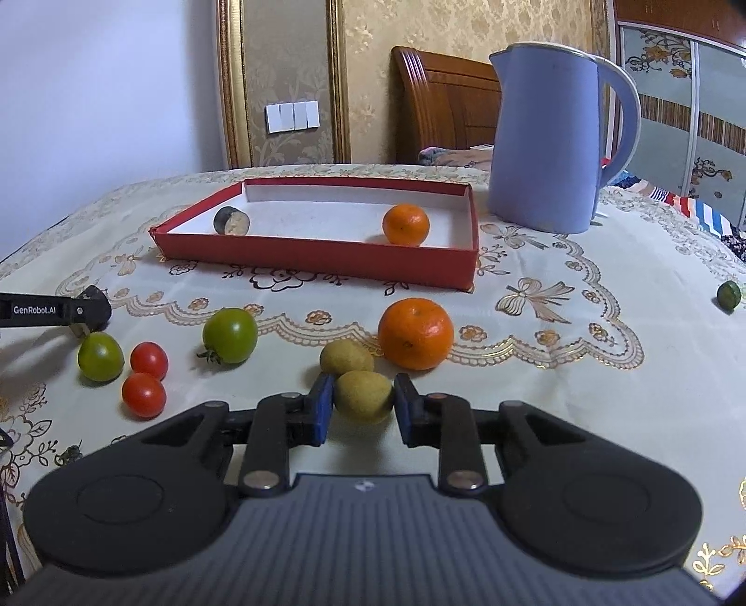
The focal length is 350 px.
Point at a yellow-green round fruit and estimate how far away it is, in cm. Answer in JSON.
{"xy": [363, 394], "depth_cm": 12.9}
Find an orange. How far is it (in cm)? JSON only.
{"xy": [415, 329], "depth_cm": 19.0}
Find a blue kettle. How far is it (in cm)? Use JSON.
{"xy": [548, 175], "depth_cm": 35.3}
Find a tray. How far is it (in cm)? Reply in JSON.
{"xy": [309, 223], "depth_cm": 39.8}
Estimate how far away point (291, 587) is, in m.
0.03
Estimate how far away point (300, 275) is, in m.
0.30
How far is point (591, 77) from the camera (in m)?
0.29
